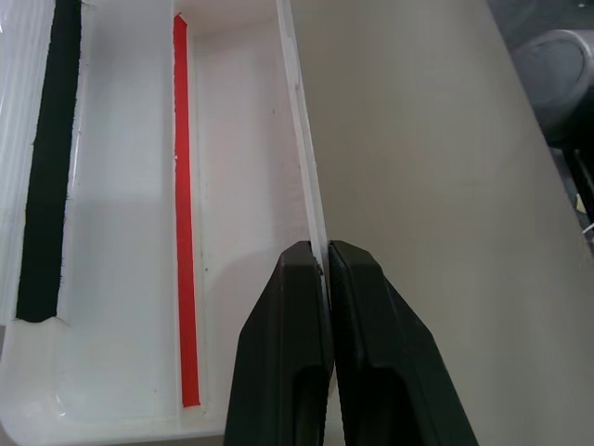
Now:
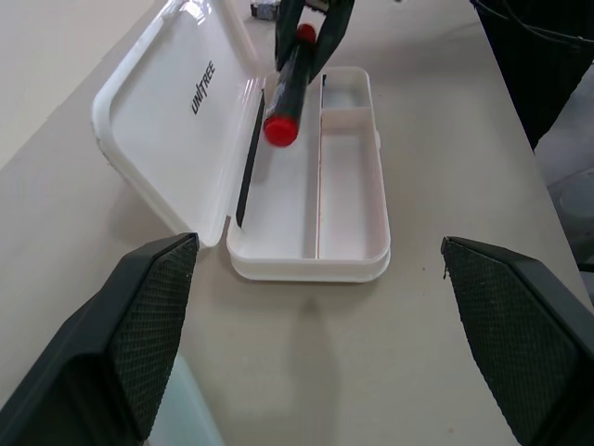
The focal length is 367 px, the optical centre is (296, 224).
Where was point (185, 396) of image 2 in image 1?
out of view
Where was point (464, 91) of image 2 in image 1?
out of view
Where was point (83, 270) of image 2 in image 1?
out of view
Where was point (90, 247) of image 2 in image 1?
out of view
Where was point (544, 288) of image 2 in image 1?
on the gripper
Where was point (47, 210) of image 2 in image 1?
out of view
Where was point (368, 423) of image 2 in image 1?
out of view
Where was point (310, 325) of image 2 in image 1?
out of view
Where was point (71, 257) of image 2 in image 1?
out of view
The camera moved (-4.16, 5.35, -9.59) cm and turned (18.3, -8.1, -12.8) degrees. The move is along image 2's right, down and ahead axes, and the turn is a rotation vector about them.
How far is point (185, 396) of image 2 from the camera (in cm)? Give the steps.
In image 1: out of view, so can't triangulate
Depth ≈ 15.7 cm
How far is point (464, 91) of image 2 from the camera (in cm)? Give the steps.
In image 1: out of view, so can't triangulate
Depth ≈ 29.6 cm
